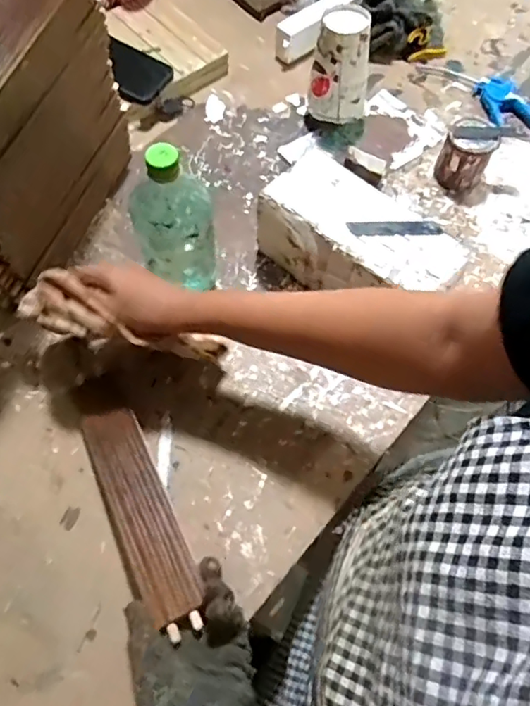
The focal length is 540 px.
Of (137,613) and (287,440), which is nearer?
(137,613)

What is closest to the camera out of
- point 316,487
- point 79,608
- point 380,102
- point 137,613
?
point 137,613

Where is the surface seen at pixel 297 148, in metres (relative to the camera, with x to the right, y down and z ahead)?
(0.046, -0.293, 0.773)

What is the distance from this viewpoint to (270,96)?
0.83 metres

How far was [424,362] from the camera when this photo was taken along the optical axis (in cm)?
41.1

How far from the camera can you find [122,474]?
1.710 feet

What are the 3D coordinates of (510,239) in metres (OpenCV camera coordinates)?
(0.324, -0.150, 0.712)

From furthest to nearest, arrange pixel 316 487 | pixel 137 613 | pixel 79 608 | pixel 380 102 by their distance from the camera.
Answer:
pixel 380 102, pixel 316 487, pixel 79 608, pixel 137 613

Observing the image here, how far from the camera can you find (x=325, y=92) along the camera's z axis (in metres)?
0.74

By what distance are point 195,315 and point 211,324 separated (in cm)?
1.6

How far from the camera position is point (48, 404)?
58.3 centimetres

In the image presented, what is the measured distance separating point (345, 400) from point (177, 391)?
18.6cm

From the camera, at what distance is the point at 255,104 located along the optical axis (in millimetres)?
822

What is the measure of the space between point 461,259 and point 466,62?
533 millimetres

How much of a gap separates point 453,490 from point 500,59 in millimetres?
906

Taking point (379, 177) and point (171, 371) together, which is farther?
point (379, 177)

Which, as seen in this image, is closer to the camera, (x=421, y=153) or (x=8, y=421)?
(x=8, y=421)

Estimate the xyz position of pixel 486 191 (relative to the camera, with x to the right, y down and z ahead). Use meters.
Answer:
(0.309, -0.225, 0.751)

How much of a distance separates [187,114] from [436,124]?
1.227ft

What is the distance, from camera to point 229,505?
547 millimetres

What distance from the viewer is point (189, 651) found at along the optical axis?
44.9 cm

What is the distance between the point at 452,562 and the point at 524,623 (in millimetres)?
38

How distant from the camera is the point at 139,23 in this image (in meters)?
0.83
